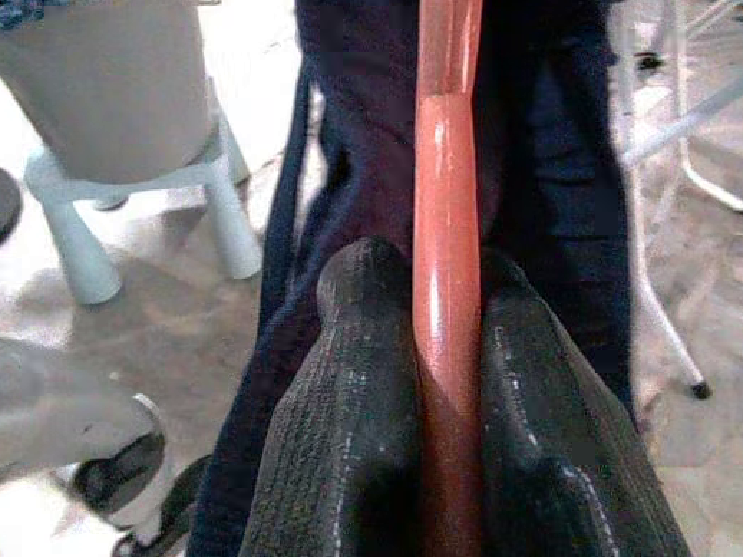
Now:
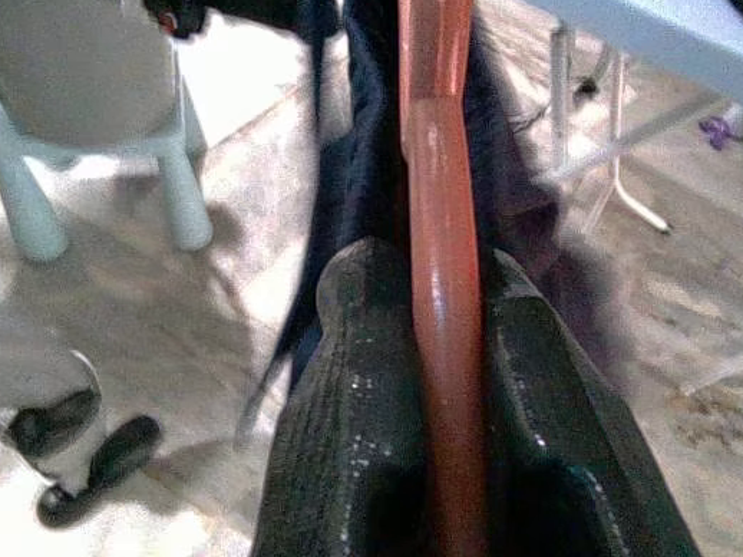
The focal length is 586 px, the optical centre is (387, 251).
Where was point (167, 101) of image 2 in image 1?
[206, 126]
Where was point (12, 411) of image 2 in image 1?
[74, 464]
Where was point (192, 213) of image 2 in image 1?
[241, 239]
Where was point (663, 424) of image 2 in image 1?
out of view
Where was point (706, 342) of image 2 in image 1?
out of view
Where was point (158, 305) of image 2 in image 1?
[216, 338]
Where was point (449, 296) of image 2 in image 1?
moved
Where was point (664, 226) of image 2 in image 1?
out of view
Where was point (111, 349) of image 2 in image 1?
[172, 388]
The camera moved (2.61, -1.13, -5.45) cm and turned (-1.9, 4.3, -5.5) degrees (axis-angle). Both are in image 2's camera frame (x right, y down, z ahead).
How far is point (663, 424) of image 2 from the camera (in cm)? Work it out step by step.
Match in image 1: out of view, so can't triangulate
Estimated depth ≈ 103.2 cm
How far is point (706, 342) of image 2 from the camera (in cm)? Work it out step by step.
Match in image 1: out of view, so can't triangulate
Estimated depth ≈ 114.3 cm
